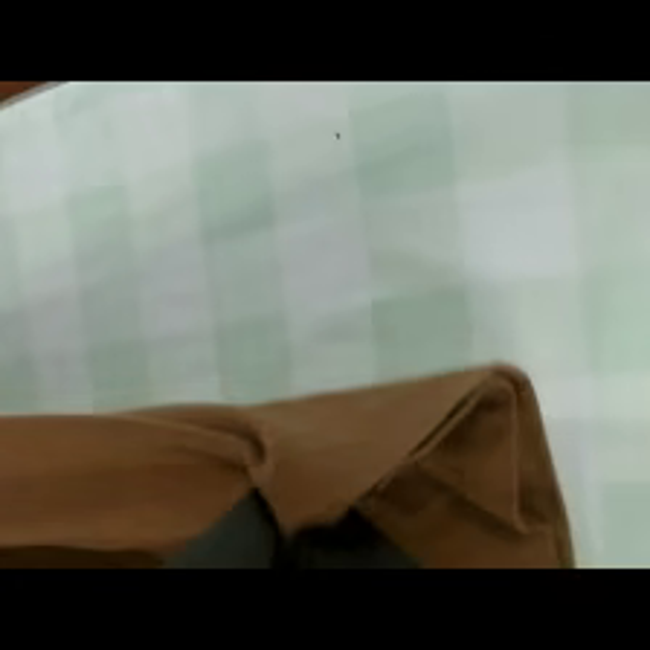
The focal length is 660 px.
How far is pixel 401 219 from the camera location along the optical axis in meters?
0.268

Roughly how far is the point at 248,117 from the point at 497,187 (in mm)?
114

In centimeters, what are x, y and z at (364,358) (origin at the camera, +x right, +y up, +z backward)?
(3.5, 0.1, -28.1)

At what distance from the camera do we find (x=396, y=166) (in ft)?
0.876

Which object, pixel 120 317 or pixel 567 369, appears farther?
pixel 120 317

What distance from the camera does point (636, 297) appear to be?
0.231m

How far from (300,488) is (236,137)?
181mm

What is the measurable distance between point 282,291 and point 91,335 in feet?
0.378

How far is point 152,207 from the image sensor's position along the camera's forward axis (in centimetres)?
32.2

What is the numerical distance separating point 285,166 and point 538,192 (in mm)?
106

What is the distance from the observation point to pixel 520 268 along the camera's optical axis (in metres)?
0.248

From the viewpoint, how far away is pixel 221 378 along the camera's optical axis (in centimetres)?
31.6

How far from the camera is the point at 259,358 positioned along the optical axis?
304mm

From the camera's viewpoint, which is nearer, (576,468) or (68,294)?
(576,468)

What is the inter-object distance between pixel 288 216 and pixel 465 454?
0.410ft

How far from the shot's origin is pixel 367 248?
276 mm

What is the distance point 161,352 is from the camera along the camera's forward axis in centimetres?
33.0

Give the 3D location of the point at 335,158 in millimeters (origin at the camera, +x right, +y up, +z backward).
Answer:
(22, 85, -279)

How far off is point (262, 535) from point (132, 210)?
0.224 meters

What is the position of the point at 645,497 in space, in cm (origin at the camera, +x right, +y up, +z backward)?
(13.0, -4.9, -23.9)
